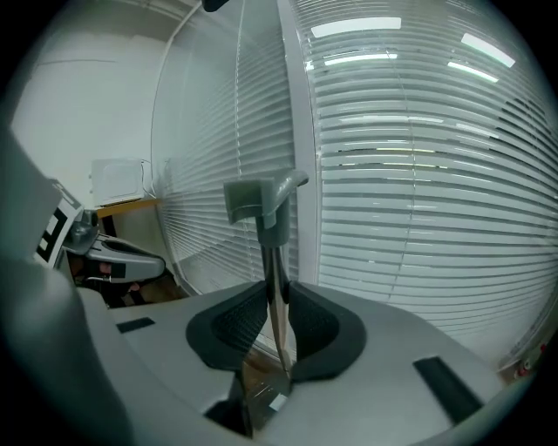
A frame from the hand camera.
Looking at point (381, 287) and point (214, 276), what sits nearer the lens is point (381, 287).
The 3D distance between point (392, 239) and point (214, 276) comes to 61 cm.
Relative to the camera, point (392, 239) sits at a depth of 17 cm.
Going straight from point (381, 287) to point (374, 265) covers 5 cm.
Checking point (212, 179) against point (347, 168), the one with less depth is point (347, 168).
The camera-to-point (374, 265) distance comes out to 19 cm.
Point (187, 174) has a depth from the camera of 42 cm.
